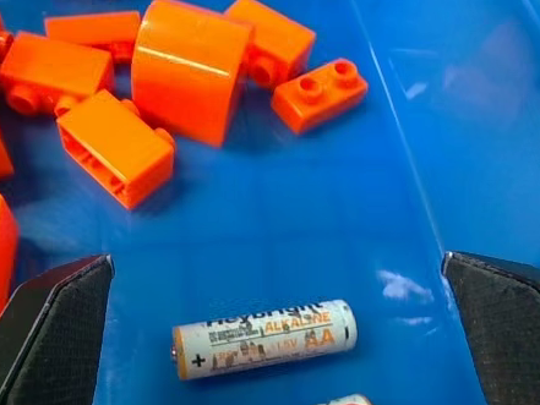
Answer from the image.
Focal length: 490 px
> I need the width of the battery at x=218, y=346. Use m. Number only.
0.013
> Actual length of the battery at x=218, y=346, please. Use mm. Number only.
48
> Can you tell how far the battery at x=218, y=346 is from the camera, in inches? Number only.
4.7
